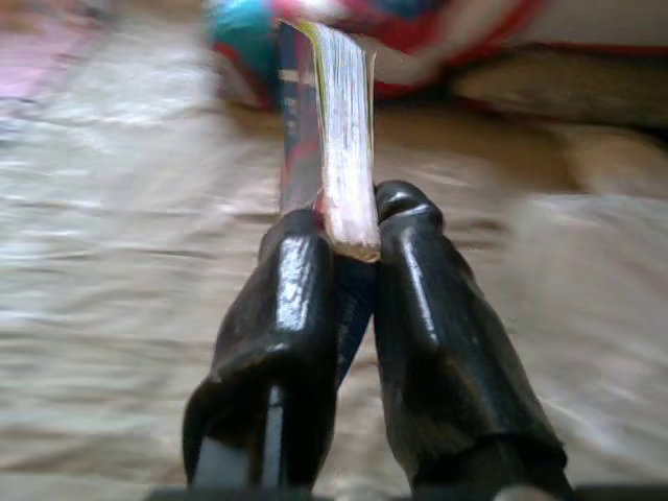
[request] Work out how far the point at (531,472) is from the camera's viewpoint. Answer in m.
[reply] 0.064 m.
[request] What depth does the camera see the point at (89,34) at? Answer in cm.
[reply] 89.2 cm.
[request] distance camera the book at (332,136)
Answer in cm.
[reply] 9.7 cm.
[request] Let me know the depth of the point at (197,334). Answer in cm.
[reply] 45.7 cm.
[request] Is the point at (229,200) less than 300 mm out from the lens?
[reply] Nope.
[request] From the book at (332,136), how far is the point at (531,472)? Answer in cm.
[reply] 7.6 cm.
